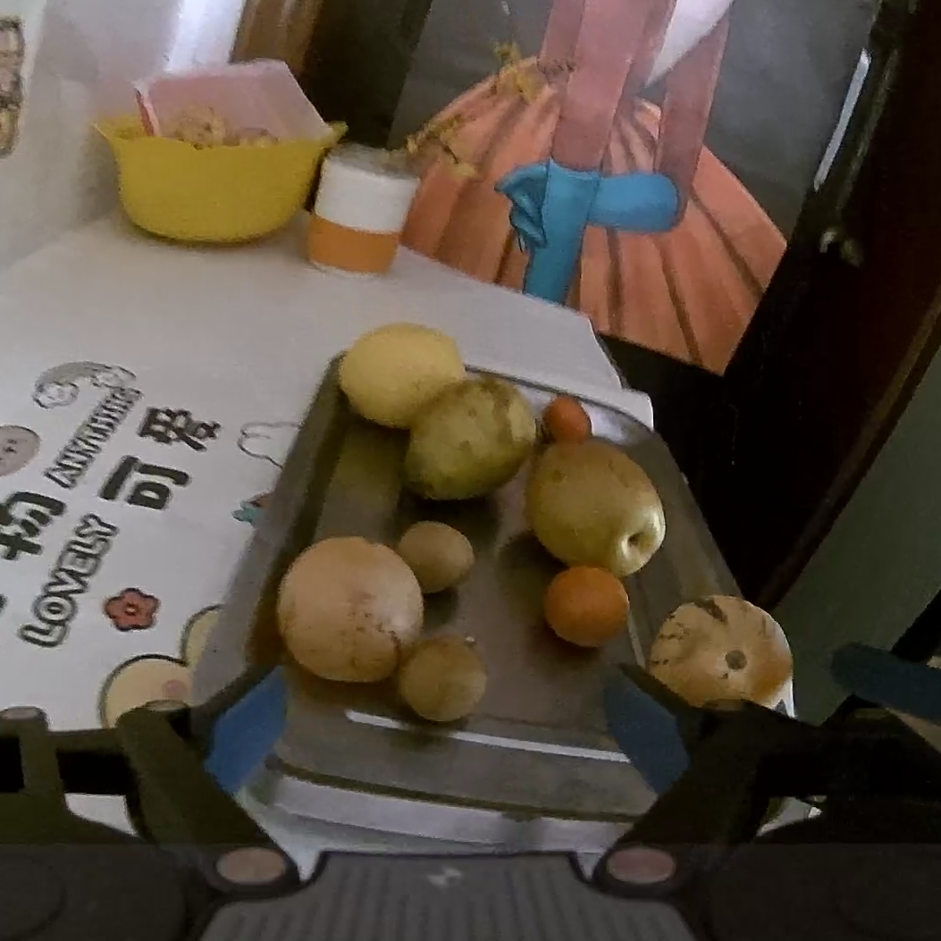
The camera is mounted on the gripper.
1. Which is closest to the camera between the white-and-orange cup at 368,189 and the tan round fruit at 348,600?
the tan round fruit
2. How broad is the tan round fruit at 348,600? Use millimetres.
45 millimetres
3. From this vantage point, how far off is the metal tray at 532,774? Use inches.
7.7 inches
